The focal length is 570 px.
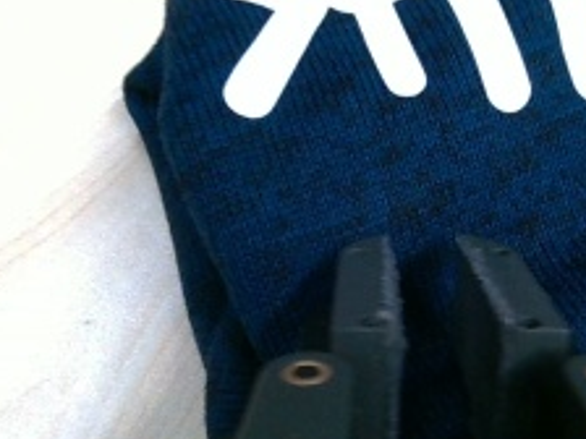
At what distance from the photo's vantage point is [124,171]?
0.15 m

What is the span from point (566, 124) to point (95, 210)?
11.2cm

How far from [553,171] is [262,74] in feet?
0.20

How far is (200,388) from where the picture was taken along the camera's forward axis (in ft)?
0.43

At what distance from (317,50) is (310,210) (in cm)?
3.3

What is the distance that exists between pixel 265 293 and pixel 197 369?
0.140 feet

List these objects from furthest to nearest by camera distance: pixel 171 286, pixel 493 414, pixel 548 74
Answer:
pixel 171 286 > pixel 548 74 > pixel 493 414

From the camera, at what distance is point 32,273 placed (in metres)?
0.14

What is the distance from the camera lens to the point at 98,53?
0.540 ft

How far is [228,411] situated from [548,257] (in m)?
0.07

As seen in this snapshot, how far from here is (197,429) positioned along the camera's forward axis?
0.13 metres

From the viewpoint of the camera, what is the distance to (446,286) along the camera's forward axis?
0.10m

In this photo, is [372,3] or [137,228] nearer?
[372,3]

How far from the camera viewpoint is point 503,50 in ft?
0.39

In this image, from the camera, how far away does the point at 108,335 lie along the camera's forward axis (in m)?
0.14

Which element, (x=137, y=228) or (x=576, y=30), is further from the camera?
(x=137, y=228)

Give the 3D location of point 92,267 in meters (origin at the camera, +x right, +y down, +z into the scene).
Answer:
(-0.046, 0.012, 0.141)

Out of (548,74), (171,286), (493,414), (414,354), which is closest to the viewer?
(493,414)

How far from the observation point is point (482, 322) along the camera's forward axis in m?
0.08

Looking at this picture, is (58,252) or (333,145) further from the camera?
(58,252)

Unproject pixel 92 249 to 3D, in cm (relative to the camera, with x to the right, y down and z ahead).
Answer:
(-4.7, 0.7, 14.3)

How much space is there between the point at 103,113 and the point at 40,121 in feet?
0.05

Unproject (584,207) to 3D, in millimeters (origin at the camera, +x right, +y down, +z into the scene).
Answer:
(60, -3, 110)
